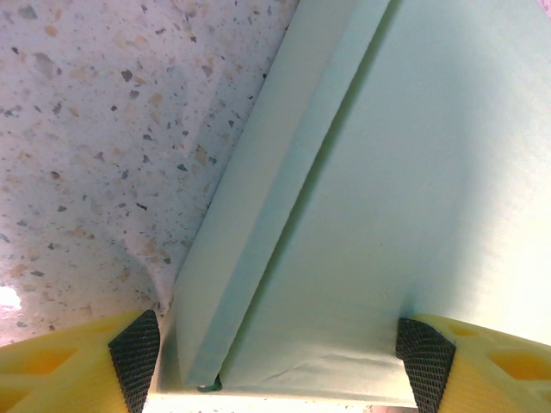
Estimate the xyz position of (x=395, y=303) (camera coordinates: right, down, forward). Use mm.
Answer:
(30, 24, 83)

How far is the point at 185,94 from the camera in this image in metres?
0.09

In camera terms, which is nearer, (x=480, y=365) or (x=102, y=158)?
(x=480, y=365)

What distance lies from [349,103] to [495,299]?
0.262 feet

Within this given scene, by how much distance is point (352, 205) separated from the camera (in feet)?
0.23

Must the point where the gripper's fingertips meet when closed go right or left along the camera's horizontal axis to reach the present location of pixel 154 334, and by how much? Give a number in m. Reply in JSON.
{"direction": "left", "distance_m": 0.034}

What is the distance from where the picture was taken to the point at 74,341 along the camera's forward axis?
72 millimetres

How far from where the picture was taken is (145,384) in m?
0.09

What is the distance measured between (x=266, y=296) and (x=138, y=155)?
0.05 meters

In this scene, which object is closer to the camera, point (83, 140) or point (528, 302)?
point (83, 140)

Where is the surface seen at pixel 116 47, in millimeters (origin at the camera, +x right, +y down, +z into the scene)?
(-38, -38, 79)

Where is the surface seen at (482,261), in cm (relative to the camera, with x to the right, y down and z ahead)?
(5.7, 1.5, 9.2)

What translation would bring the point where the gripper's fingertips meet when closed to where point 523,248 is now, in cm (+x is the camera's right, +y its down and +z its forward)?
(7.1, -2.2, 0.4)

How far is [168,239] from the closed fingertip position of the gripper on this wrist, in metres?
0.04

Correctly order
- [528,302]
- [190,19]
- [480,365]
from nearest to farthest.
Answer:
1. [480,365]
2. [190,19]
3. [528,302]

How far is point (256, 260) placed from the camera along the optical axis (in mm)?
64

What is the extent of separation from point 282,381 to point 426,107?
0.07 meters

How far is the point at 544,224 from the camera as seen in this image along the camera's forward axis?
0.10 metres

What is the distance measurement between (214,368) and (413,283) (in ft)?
0.17

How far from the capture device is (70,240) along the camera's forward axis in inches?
3.38

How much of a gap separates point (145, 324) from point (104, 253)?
22 mm

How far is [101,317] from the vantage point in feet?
0.31

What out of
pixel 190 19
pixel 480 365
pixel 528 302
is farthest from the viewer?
pixel 528 302

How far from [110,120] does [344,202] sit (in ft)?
0.20

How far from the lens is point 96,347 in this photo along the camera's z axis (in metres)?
0.07
